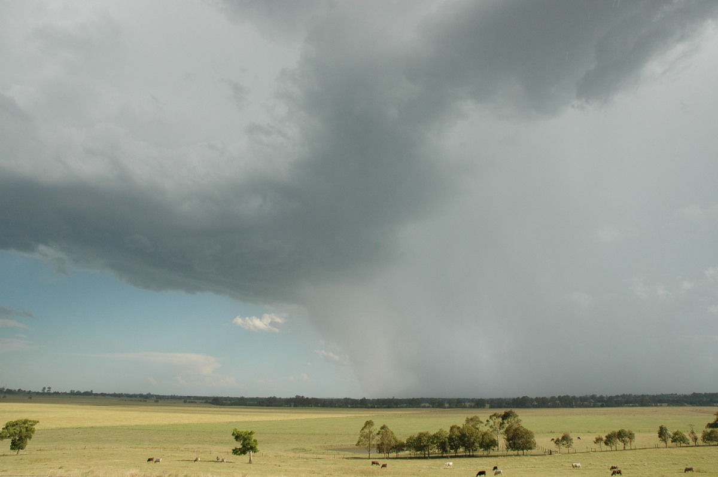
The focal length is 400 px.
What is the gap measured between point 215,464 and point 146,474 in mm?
20743

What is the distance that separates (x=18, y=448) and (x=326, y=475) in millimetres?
61666

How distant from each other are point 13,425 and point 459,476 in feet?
270

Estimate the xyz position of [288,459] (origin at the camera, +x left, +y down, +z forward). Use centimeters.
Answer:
(1407, 4426, 7962)

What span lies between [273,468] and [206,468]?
1041 cm

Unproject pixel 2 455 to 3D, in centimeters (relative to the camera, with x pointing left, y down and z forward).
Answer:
(6461, 3944, 7212)

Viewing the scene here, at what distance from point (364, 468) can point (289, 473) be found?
60.3 ft

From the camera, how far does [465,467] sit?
2977 inches

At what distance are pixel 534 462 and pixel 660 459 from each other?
2433 cm

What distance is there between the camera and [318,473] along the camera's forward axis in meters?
59.2

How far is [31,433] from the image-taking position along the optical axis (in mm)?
76562

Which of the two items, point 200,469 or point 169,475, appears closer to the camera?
point 169,475

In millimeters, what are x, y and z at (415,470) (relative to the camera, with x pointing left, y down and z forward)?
(-10022, 41095, 70500)

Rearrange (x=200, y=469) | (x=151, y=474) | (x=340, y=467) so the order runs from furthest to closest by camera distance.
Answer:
(x=340, y=467), (x=200, y=469), (x=151, y=474)

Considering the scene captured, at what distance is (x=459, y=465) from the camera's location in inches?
3095

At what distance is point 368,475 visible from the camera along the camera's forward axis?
60.0 meters

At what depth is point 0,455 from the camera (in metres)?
73.1

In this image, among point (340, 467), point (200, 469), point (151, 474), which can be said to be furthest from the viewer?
point (340, 467)

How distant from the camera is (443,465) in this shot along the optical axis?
78.6 m

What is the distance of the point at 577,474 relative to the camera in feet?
202

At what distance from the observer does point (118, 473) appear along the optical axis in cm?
4972

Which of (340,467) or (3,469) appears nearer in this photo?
(3,469)
